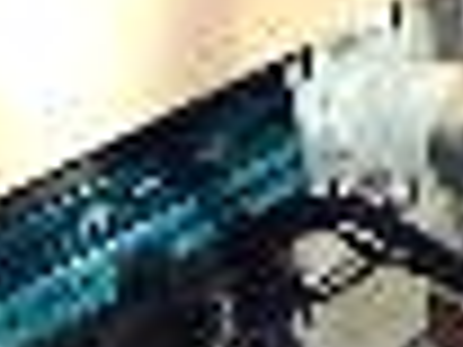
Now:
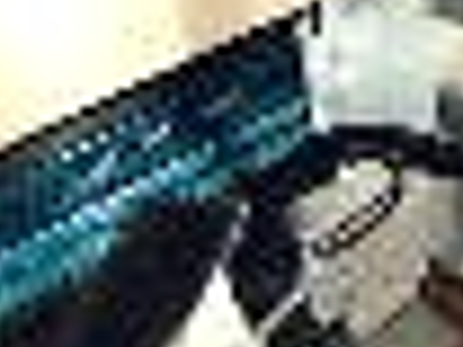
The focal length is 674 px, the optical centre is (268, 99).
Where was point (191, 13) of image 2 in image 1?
[180, 64]
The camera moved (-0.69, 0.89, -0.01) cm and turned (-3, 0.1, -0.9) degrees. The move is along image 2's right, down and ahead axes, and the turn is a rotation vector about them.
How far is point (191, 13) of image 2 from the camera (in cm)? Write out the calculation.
In image 1: (180, 64)
Lens distortion: small
With the camera's turn undone = (180, 64) rotated by (3, -0.1, 0.9) degrees = (179, 27)
Parallax in y = 27 - 13 = 14 px
Pixels from centre = 27 - 99 = -72 px
Depth = (focal length * move down - pixels from centre * move ahead) / parallax = (674 * 0.89 - (-72) * (-0.01)) / 14 = (599.86 - 0.72) / 14 = 599.14 / 14 = 42.8 cm
